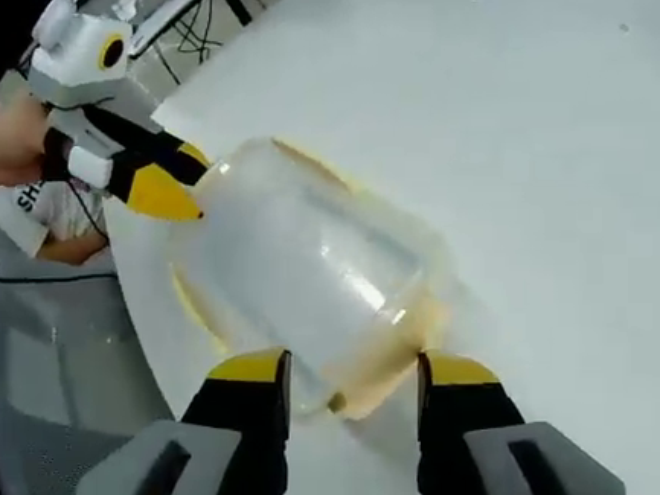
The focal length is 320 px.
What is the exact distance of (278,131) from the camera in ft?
1.08

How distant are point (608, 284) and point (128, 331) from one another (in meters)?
0.46

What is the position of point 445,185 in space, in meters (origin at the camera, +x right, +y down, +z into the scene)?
(0.083, -0.044, 0.218)

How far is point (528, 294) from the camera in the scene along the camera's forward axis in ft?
0.54

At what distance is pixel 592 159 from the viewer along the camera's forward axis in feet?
0.56

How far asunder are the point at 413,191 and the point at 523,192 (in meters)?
0.08

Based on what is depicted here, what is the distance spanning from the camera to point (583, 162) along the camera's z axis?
0.17 meters

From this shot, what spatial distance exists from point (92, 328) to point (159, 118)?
16.73 inches

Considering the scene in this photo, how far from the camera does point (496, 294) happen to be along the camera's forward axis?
0.17 metres

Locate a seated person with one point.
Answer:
(52, 215)

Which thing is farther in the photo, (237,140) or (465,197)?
(237,140)

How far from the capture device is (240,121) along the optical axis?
14.80 inches

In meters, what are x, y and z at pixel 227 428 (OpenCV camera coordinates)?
(-0.024, 0.043, 0.065)

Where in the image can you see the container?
(304, 261)

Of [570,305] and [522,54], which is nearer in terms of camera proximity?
[570,305]

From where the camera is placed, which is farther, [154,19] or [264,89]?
[154,19]

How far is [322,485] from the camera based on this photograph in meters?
0.17

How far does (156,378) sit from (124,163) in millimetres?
203

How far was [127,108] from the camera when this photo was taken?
20.8 centimetres

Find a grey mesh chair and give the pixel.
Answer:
(60,405)
